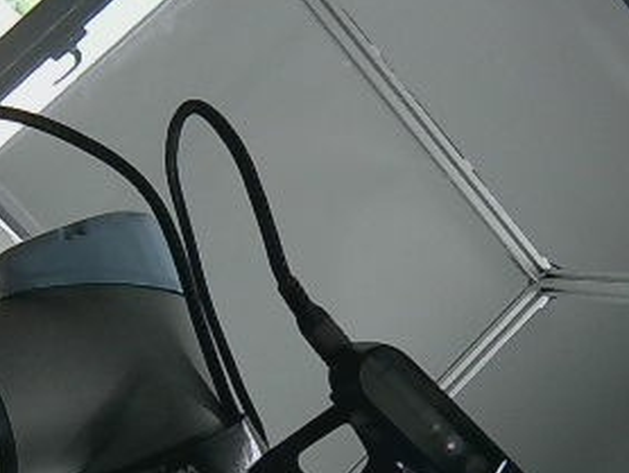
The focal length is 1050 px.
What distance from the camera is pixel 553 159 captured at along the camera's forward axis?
308.7cm

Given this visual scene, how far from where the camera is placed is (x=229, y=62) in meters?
2.774

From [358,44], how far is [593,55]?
6.000 ft

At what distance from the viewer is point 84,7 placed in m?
2.771

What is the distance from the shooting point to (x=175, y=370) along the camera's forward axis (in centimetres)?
46.5

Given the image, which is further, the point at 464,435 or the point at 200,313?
the point at 200,313

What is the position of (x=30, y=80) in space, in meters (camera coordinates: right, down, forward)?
(-0.724, -0.395, 2.726)

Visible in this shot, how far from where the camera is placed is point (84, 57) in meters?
2.764

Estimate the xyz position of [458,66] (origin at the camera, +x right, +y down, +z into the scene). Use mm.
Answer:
(397, -465, 3005)

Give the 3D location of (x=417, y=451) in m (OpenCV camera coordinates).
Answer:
(0.037, 0.077, 0.375)

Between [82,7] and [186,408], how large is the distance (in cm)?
245.9

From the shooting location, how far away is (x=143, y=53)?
8.892 ft

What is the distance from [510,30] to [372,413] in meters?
2.789

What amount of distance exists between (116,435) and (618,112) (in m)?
2.899

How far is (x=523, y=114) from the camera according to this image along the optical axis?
306.1 cm

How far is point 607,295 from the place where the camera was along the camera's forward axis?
4.563 feet

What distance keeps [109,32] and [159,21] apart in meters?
0.156

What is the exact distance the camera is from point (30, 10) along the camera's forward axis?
2.732 meters

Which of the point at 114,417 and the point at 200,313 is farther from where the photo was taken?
the point at 200,313

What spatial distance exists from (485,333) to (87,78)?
1493 millimetres

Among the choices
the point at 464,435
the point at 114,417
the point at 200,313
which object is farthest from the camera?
the point at 200,313

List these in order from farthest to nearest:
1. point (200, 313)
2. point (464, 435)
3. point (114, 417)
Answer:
1. point (200, 313)
2. point (114, 417)
3. point (464, 435)
